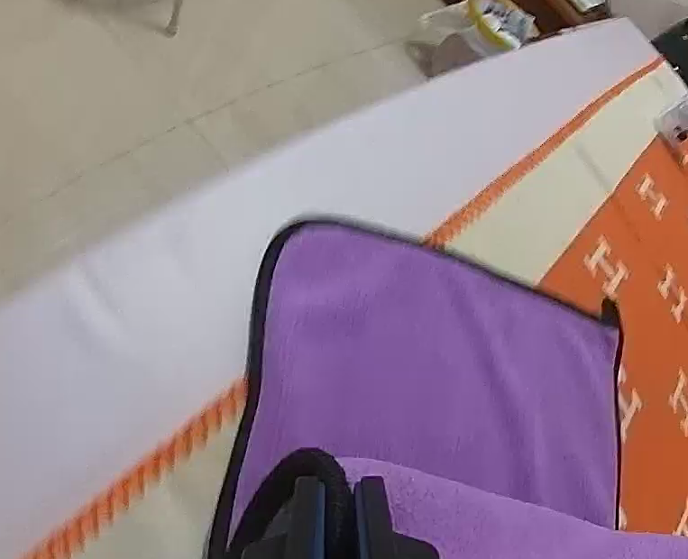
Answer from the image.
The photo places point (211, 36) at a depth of 53 inches.
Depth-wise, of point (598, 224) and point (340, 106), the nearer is point (598, 224).
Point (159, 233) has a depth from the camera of 11 inches.
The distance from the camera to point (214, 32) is 53 inches.
